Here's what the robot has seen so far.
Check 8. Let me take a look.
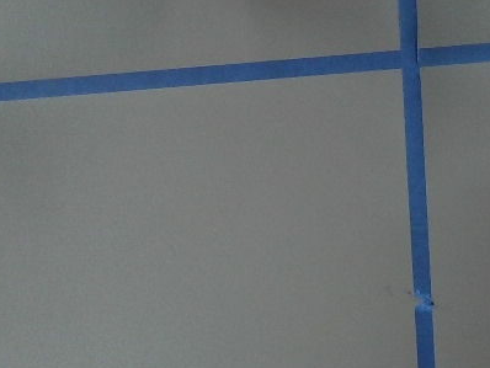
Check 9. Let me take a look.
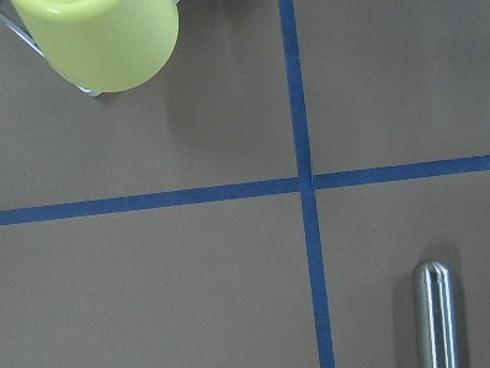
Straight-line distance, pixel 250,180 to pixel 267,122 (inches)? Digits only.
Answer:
1.6
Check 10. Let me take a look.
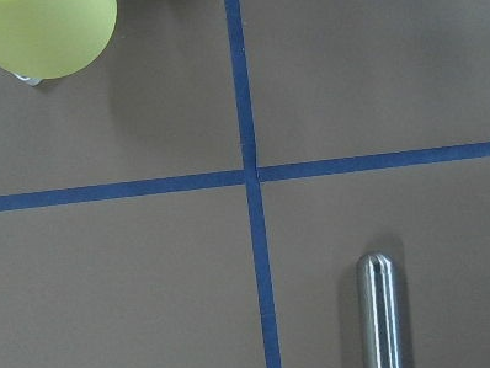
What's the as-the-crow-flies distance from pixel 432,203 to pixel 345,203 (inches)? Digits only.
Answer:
2.3
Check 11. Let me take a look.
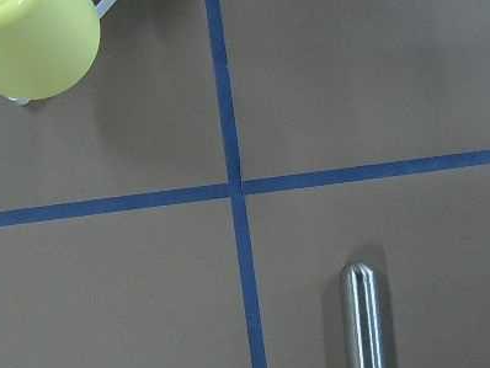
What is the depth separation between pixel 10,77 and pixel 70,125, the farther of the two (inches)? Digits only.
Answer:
4.1
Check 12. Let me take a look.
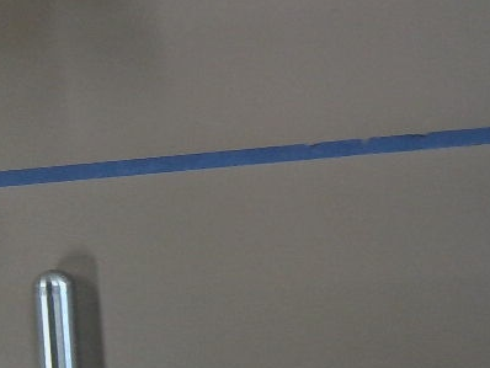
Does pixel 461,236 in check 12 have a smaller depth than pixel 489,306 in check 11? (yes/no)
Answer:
Yes.
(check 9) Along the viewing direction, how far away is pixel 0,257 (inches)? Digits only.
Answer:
15.3
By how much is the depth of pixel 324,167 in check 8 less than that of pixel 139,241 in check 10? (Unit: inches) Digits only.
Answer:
2.3
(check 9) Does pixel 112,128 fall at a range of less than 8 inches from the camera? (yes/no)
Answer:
No.
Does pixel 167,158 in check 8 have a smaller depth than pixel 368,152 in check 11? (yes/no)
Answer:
Yes.
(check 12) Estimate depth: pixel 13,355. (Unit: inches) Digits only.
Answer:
14.3
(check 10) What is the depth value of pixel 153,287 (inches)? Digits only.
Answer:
14.7
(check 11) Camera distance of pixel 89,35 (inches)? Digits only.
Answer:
11.9
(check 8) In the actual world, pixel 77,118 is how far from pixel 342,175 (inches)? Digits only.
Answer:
5.9
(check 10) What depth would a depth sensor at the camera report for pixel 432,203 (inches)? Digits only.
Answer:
14.9
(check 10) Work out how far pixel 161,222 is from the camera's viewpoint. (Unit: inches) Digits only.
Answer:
14.8
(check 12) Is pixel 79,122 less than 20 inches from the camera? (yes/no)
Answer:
Yes.
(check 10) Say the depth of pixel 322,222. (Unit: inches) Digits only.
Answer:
14.8
